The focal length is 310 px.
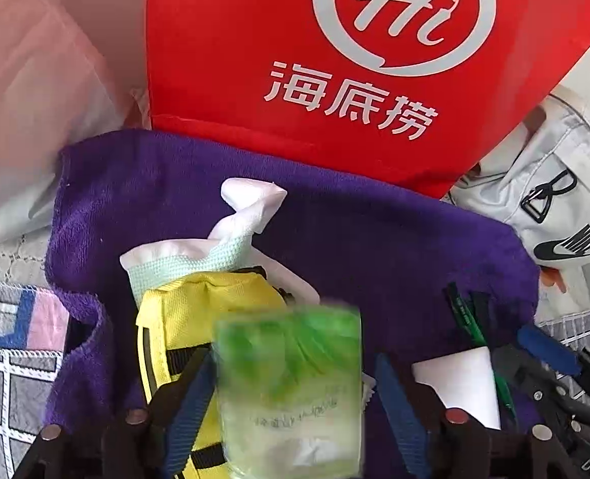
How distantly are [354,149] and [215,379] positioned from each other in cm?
15.3

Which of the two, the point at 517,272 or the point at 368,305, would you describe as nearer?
the point at 368,305

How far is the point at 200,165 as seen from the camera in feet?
0.589

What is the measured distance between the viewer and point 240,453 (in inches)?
3.76

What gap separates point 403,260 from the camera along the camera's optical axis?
0.739 feet

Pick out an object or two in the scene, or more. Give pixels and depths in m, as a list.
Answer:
- light green tissue pack [296, 400]: 0.103 m
- red paper bag [352, 50]: 0.129 m
- purple towel [352, 238]: 0.218 m
- white cloth [246, 212]: 0.140 m
- yellow pouch [195, 314]: 0.111 m

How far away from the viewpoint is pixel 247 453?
0.314ft

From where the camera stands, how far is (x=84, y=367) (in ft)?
0.345

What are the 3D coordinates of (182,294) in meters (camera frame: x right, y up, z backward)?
(-0.042, -0.020, -0.110)

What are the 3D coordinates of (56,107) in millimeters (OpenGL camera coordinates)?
(-120, 72, -113)

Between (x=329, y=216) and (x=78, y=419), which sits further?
(x=329, y=216)

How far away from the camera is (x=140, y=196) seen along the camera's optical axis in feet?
0.530

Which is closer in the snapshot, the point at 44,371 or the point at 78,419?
the point at 78,419

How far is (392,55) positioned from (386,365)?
13.9cm

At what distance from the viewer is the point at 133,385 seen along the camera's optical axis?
130 mm

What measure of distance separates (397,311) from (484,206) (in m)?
0.144

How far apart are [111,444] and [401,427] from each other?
8.1 centimetres

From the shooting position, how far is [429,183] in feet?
0.710
